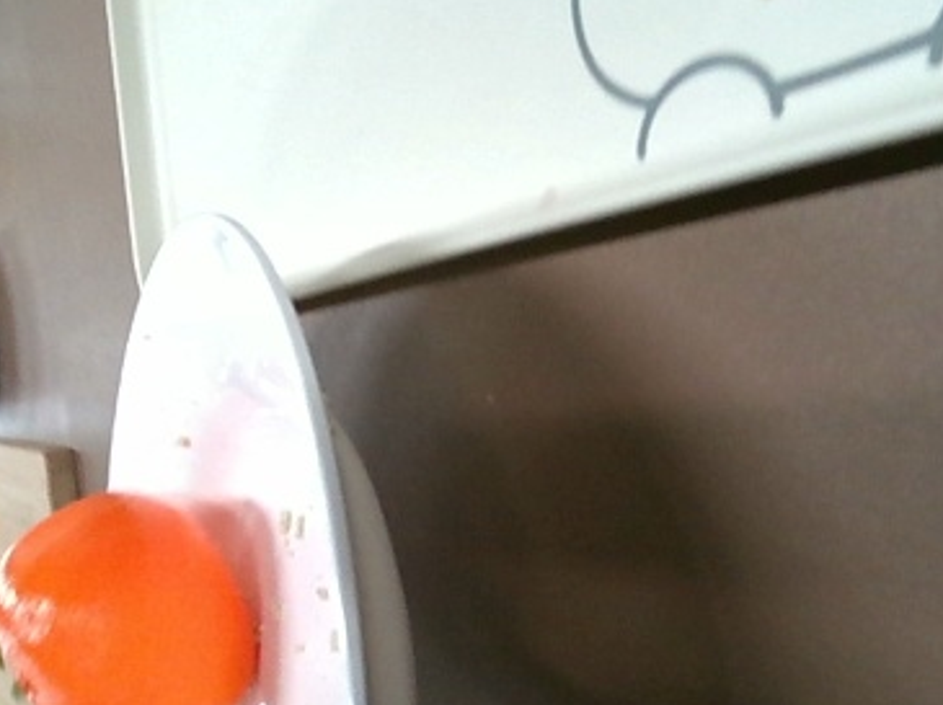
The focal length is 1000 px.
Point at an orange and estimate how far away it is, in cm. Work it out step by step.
Location: (117, 626)
Endpoints: (24, 683), (227, 565)
Size in pixels = √((227 - 24)² + (683 - 565)²) = 235 px
True size ≈ 5.6 cm
Depth = focal length · true size / size in pixels = 1000 · 5.6 / 235 = 23.8 cm
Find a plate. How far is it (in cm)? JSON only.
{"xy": [210, 378], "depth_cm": 25.0}
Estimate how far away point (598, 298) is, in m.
0.198
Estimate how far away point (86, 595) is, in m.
0.235
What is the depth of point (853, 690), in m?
0.160
